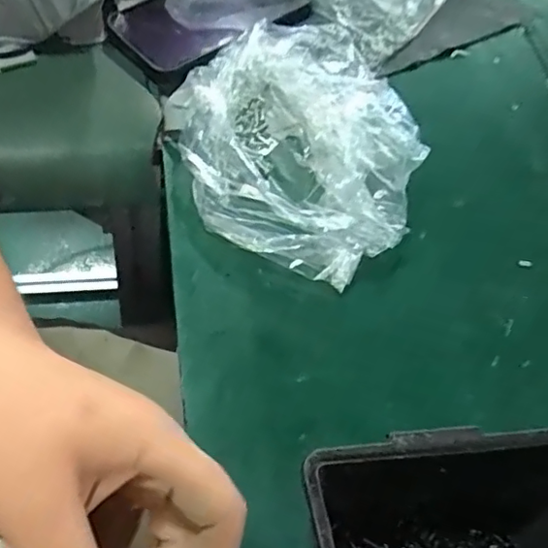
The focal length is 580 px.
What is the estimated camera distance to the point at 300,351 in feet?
1.071

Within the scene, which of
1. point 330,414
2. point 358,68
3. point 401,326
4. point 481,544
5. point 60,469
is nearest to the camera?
point 60,469

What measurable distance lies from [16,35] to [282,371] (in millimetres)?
304

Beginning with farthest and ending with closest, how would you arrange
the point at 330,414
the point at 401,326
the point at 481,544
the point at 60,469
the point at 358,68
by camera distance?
1. the point at 358,68
2. the point at 401,326
3. the point at 330,414
4. the point at 481,544
5. the point at 60,469

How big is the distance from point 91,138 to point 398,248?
21.3cm

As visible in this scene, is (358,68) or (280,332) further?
(358,68)

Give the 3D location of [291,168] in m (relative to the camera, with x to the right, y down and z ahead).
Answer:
(0.008, -0.065, 0.397)

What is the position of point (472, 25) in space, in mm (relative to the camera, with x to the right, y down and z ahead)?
(140, -178, 501)

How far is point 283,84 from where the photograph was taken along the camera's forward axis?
414 mm

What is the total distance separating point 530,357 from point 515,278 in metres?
0.051

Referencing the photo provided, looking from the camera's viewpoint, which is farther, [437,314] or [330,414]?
[437,314]

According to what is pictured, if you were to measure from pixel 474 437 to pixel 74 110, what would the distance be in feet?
1.088

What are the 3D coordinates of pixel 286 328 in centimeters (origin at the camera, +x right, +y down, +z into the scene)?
(0.6, 3.2, 33.4)

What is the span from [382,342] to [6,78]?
0.314 meters

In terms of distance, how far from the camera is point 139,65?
1.384ft

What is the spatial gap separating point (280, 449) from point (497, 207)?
0.226 meters

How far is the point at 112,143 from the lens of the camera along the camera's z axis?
0.397 m

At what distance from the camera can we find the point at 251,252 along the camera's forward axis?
13.87 inches

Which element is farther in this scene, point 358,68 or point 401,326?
point 358,68

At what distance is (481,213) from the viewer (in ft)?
1.354

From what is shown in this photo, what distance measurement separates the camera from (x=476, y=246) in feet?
1.286

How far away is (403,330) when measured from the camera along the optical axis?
0.345 m

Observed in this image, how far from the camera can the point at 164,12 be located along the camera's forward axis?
1.987ft
